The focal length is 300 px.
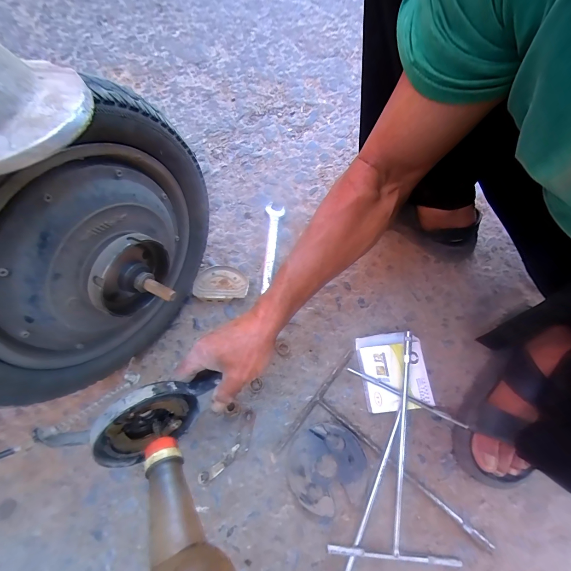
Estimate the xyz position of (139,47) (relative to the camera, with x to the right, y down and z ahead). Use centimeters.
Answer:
(-39.0, -63.8, 79.5)

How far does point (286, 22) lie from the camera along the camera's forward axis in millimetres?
843

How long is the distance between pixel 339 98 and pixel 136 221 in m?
0.631

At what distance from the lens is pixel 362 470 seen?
415mm

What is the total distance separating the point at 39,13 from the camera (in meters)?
0.825

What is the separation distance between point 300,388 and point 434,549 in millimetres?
261

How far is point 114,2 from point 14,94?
3.487 ft

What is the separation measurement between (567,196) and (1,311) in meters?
0.455

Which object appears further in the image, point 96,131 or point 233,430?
point 233,430

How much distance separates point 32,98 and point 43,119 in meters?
0.016

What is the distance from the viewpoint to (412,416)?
451mm

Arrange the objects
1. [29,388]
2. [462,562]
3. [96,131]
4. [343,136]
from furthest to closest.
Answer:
1. [343,136]
2. [462,562]
3. [29,388]
4. [96,131]

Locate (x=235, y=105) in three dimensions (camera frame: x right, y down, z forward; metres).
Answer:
(-0.120, -0.433, 0.714)

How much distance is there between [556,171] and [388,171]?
0.148 meters

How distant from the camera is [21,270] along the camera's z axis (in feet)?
0.826

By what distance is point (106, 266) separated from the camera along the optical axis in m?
0.287

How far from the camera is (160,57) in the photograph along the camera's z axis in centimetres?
77.8

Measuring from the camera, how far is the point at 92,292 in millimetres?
295

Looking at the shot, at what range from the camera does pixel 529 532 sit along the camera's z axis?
1.312 ft

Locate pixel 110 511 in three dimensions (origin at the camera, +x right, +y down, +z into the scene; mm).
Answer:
(-237, 306, 401)

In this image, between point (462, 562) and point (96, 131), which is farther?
point (462, 562)

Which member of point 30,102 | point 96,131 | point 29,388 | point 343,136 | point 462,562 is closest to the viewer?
point 30,102
